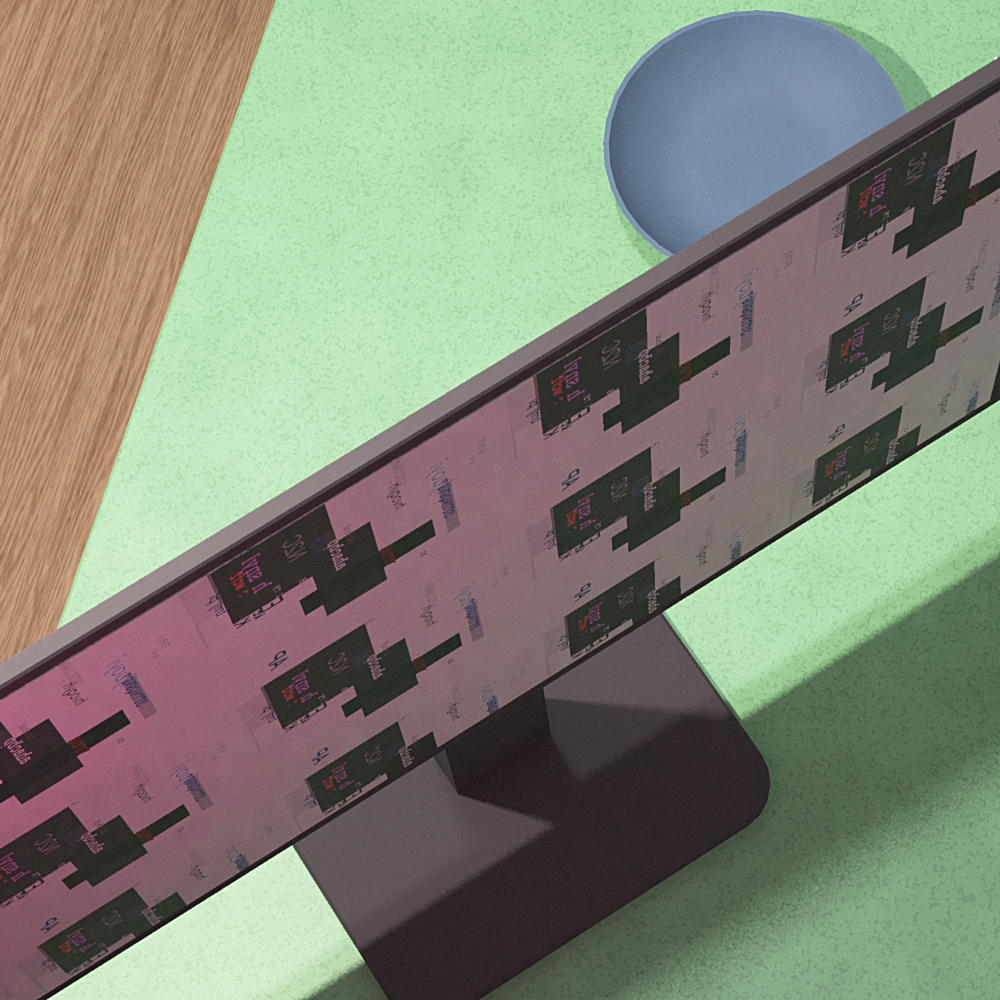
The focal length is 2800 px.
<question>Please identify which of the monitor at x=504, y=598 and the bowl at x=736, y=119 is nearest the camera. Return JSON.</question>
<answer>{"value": "monitor"}</answer>
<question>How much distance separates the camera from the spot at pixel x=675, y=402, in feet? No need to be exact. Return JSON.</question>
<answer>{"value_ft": 4}</answer>
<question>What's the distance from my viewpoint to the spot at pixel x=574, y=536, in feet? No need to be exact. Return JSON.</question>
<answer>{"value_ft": 4}</answer>
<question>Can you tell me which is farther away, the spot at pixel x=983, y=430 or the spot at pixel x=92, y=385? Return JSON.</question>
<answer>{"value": "spot at pixel x=92, y=385"}</answer>
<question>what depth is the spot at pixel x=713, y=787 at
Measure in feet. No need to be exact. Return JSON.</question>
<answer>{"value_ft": 5}</answer>
